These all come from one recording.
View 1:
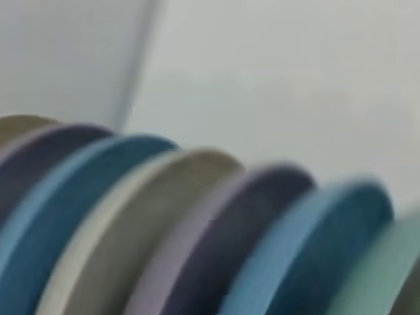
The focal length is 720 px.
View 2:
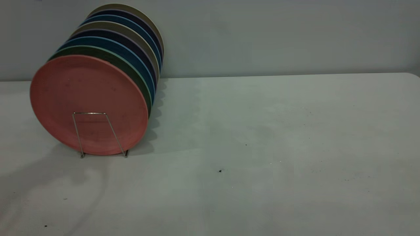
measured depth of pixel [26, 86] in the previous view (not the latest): 53 cm
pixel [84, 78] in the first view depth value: 56 cm
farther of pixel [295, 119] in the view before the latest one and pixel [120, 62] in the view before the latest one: pixel [120, 62] in the view before the latest one
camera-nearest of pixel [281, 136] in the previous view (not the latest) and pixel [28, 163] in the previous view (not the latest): pixel [28, 163] in the previous view (not the latest)
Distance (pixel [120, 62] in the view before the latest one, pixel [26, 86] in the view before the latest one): 8 cm
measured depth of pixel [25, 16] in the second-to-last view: 52 cm
